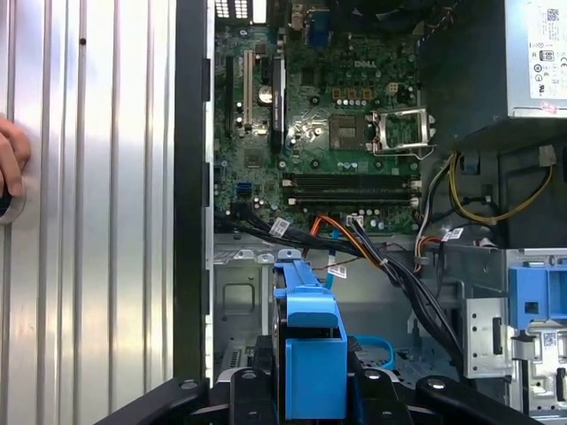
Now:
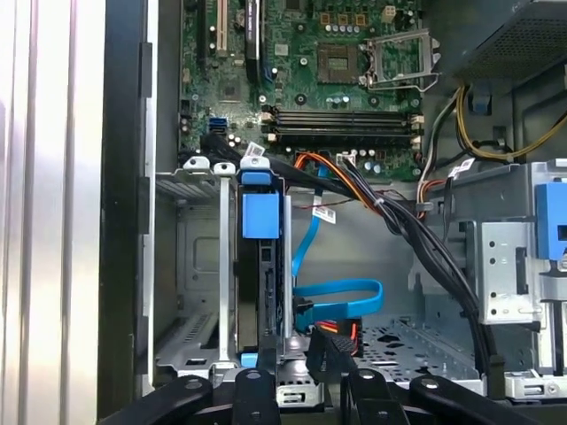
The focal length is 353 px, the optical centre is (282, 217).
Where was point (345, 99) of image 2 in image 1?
[354, 164]
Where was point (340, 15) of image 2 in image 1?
[349, 90]
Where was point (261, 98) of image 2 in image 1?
[281, 164]
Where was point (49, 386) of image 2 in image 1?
[99, 412]
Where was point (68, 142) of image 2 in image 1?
[112, 201]
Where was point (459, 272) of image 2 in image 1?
[449, 327]
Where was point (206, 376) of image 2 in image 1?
hidden
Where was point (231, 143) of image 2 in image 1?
[256, 206]
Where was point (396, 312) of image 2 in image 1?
[397, 345]
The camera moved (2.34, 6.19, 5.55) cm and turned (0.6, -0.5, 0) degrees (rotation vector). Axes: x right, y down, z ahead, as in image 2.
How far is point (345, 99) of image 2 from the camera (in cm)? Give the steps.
Same point in image 1: (354, 164)
Lens distortion: small
With the camera's turn undone = (354, 164) rotated by (-0.6, 0.5, 0) degrees = (357, 168)
Parallax in y = 168 − 99 = 69 px
Pixels from centre = 168 − 217 = -49 px
Depth = (focal length × move down − pixels from centre × move ahead) / parallax = (353 × 6.19 − (-49) × 5.55) / 69 = (2185.07 − (-271.95)) / 69 = 2457.02 / 69 = 35.6 cm
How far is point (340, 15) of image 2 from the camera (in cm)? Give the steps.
Same point in image 1: (349, 90)
Lens distortion: small
With the camera's turn undone = (349, 90) rotated by (-0.6, 0.5, 0) degrees = (352, 94)
Parallax in y = 94 − 15 = 79 px
Pixels from centre = 94 − 217 = -123 px
Depth = (focal length × move down − pixels from centre × move ahead) / parallax = (353 × 6.19 − (-123) × 5.55) / 79 = (2185.07 − (-682.65)) / 79 = 2867.72 / 79 = 36.3 cm
